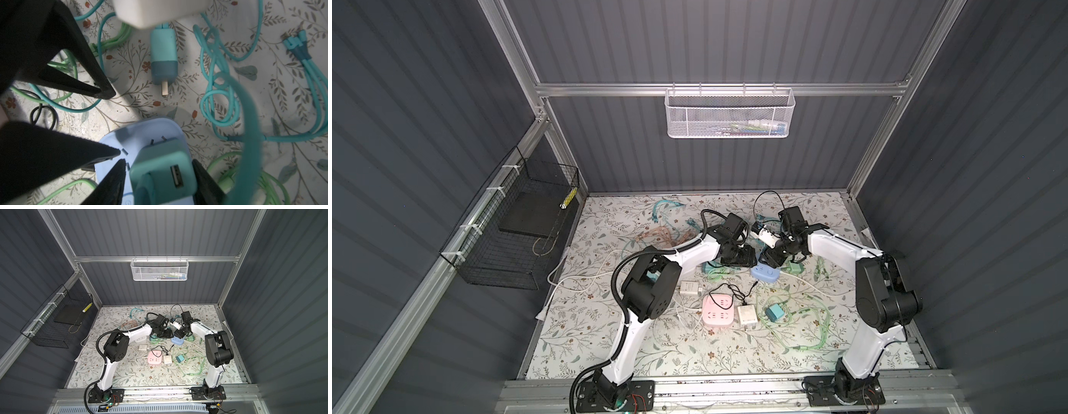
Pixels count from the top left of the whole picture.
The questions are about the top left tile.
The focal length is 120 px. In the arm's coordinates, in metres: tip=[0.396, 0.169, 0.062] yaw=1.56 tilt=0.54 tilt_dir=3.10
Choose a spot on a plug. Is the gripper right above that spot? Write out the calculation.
Plug: pixel (155, 177)
Spot straight below the gripper: (157, 165)
Error right in the image ≈ -0.001 m
Error up in the image ≈ 0.005 m (measured in the arm's xy plane; from this camera angle, the point appears below the landing spot)
Image right, in the arm's axes = (cos(yaw), sin(yaw)) = (cos(1.56), sin(1.56)) = (0.011, 1.000)
Image up, in the arm's axes = (-sin(yaw), cos(yaw)) = (-1.000, 0.011)
Move = error right · image right + error up · image up = -0.001 · (0.011, 1.000) + 0.005 · (-1.000, 0.011) = (-0.005, -0.001) m
Target = tip + move = (0.396, 0.169) + (-0.005, -0.001) = (0.391, 0.168) m
Length of the move = √((-0.005)² + (-0.001)²) = 0.005 m
Lined up (within 0.02 m)? 0.005 < 0.02, so yes
